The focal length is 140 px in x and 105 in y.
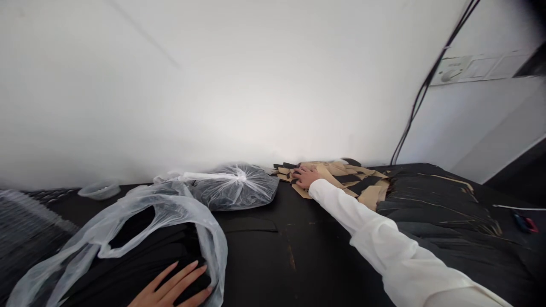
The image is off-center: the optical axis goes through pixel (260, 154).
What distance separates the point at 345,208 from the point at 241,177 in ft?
1.00

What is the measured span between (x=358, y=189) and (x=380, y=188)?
0.213 ft

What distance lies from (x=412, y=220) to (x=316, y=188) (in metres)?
0.25

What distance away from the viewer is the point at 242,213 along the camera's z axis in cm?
45.1

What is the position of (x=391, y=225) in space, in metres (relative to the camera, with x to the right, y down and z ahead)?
(0.236, 0.171, 0.245)

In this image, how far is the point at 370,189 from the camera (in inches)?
18.53

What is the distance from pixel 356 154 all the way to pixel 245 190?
550 millimetres

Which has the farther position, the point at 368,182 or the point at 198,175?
the point at 368,182

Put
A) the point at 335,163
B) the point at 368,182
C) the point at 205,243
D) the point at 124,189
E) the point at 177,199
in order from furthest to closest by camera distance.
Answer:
1. the point at 124,189
2. the point at 335,163
3. the point at 368,182
4. the point at 177,199
5. the point at 205,243

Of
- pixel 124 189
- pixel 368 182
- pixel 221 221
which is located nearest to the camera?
pixel 221 221

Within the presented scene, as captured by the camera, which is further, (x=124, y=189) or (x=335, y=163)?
(x=124, y=189)

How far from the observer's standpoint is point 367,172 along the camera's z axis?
0.57 m

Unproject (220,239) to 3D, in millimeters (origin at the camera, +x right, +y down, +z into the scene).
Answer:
(-93, 271, 323)

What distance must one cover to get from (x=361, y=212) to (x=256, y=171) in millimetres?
335

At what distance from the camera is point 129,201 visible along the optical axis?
1.160ft

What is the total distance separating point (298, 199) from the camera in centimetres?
49.3

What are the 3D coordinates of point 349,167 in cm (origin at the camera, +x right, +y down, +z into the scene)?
(38.3, 7.9, 58.3)

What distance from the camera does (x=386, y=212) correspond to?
39.1cm

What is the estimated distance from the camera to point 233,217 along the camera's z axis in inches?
17.35

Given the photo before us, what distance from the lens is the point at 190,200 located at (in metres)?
0.38

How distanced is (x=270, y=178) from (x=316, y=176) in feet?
0.57

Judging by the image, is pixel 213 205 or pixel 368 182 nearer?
pixel 213 205

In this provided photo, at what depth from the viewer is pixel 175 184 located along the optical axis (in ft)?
1.62
